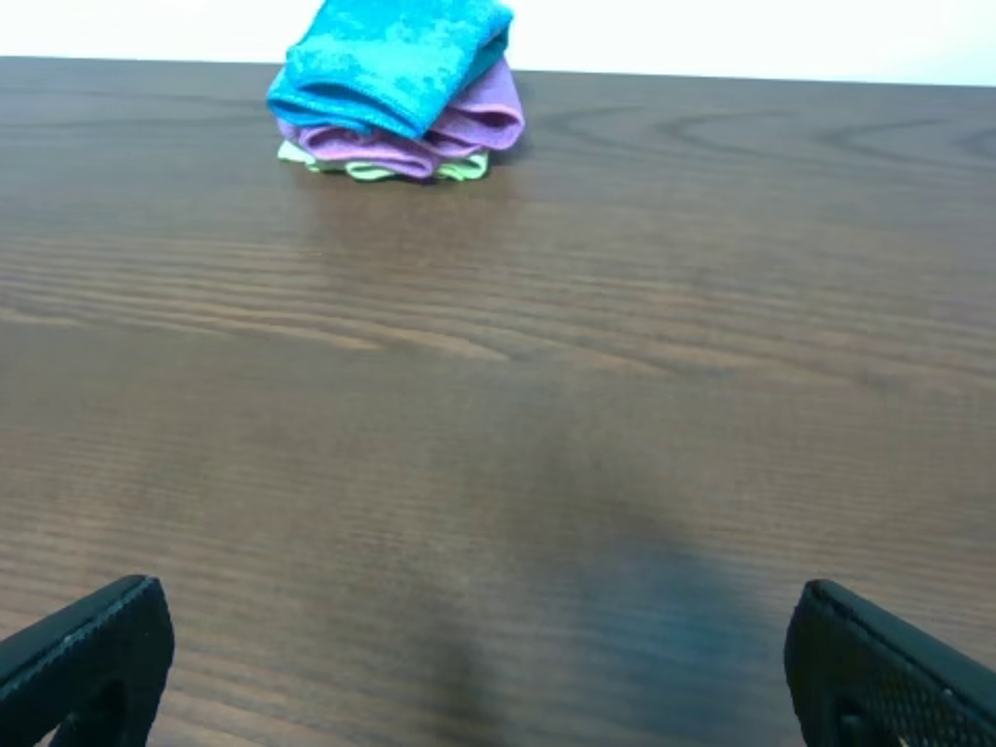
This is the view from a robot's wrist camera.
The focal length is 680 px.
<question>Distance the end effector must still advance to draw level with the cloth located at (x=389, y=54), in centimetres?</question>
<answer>36.5 cm</answer>
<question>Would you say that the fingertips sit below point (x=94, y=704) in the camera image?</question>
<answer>no</answer>
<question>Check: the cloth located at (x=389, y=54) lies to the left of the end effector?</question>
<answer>yes</answer>
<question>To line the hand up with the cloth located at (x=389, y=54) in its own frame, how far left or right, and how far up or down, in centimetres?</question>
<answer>left 5.0 cm and up 6.7 cm</answer>
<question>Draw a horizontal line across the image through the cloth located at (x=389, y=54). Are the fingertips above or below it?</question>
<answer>below</answer>
